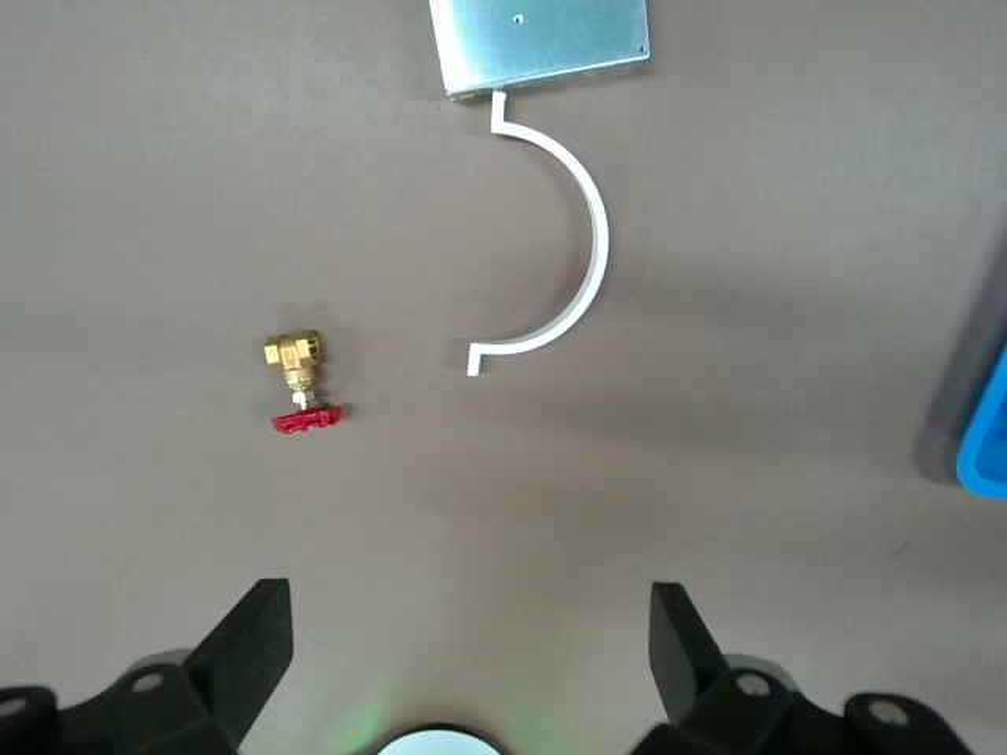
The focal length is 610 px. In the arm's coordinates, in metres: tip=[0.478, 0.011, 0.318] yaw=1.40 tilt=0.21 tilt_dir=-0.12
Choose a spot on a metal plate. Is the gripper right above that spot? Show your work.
Metal plate: at (494, 43)
Where the gripper would land: (489, 349)
Offset right in the image ≈ 0.009 m
Offset up in the image ≈ 0.199 m
Image right, in the arm's axes = (cos(yaw), sin(yaw)) = (cos(1.40), sin(1.40)) = (0.170, 0.985)
Image up, in the arm's axes = (-sin(yaw), cos(yaw)) = (-0.985, 0.170)
Move = offset right × image right + offset up × image up = 0.009 × (0.170, 0.985) + 0.199 × (-0.985, 0.170) = (-0.194, 0.043) m
Target = tip + move = (0.478, 0.011) + (-0.194, 0.043) = (0.284, 0.054) m
Length of the move = √((-0.194)² + 0.043²) = 0.199 m
Lined up (within 0.02 m)? 0.199 ≥ 0.02, so no
